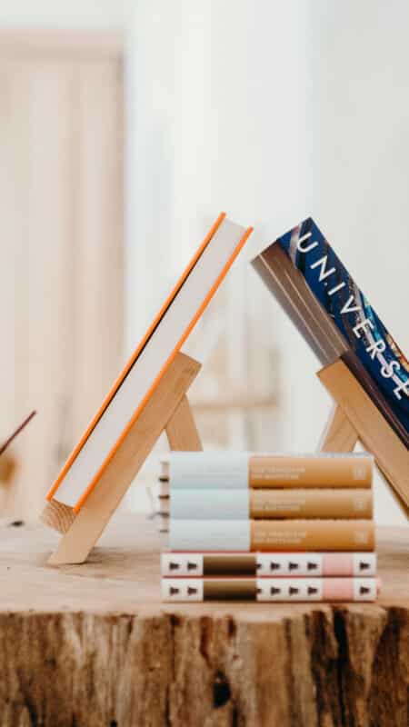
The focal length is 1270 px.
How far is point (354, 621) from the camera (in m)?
1.033
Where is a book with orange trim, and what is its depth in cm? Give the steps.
Position in the image: (148, 363)
Opposite edges: (61, 502), (235, 224)
Apparent size = √((235 − 61)² + (502 − 224)²) = 328 px
Real size ≈ 31.7 cm
Distance = focal length × real size / apparent size = 1270 × 31.7 / 328 = 122.7 cm
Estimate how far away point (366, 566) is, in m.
1.059
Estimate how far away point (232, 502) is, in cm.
107.0
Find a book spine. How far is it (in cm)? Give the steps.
Position in the image: (269, 589)
Opposite edges: (162, 589), (378, 587)
Apparent size = √((378 − 162)² + (589 − 587)²) = 216 px
Real size ≈ 18.0 cm
Distance = focal length × real size / apparent size = 1270 × 18.0 / 216 = 105.8 cm
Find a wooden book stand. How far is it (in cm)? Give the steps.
Position in the image: (127, 462)
Opposite edges: (51, 563), (200, 365)
Apparent size = √((200 − 51)² + (563 − 365)²) = 248 px
Real size ≈ 23.9 cm
Distance = focal length × real size / apparent size = 1270 × 23.9 / 248 = 122.4 cm
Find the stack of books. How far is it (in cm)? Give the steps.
Position in the image: (267, 526)
Opposite edges: (162, 522), (373, 530)
Apparent size = √((373 − 162)² + (530 − 522)²) = 211 px
Real size ≈ 17.7 cm
Distance = focal length × real size / apparent size = 1270 × 17.7 / 211 = 106.5 cm
